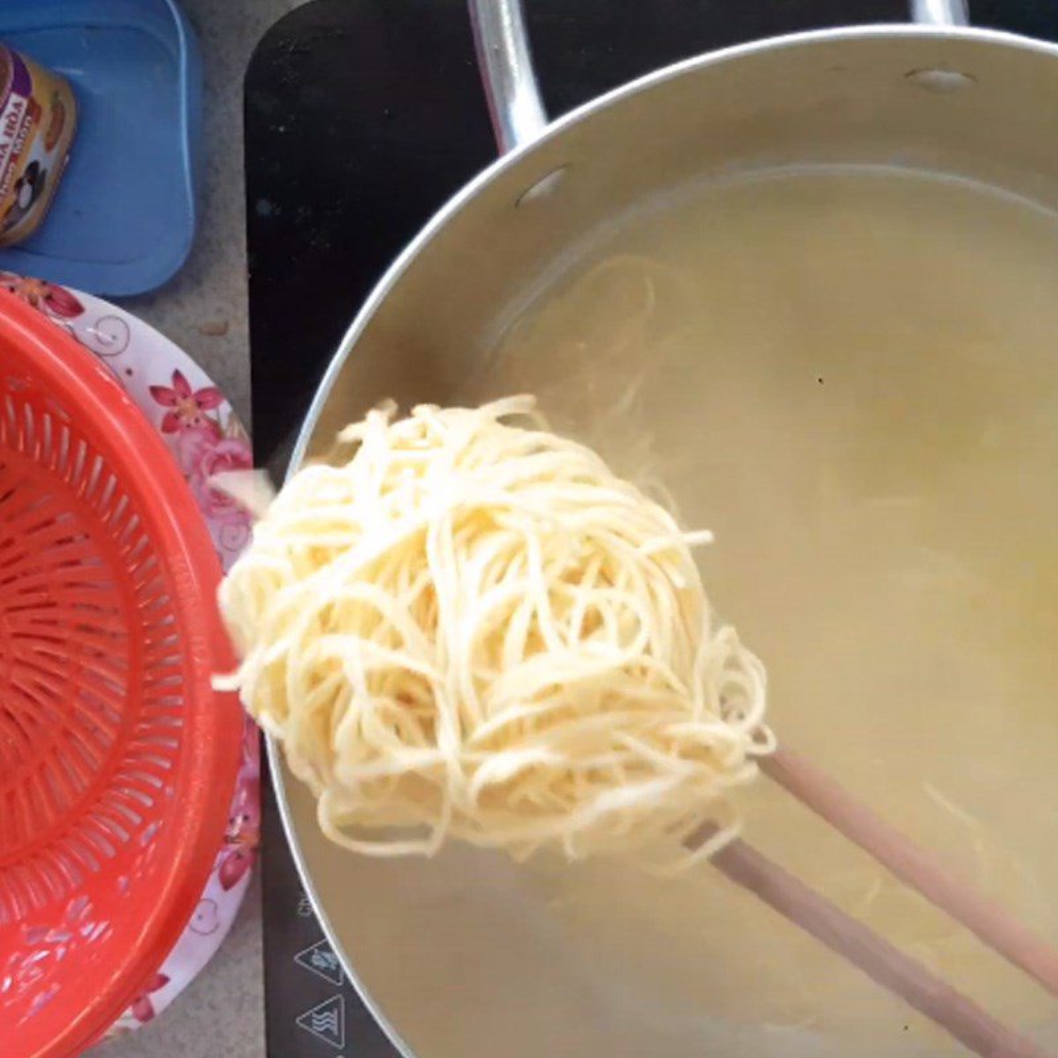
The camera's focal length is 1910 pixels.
How far back from the lens is the egg noodle at (493, 647) in mm? Leave out the unit.
Answer: 427
Judging by the image, how wide do you think the egg noodle at (493, 647) is in mm? Leave out the unit.
Answer: 102
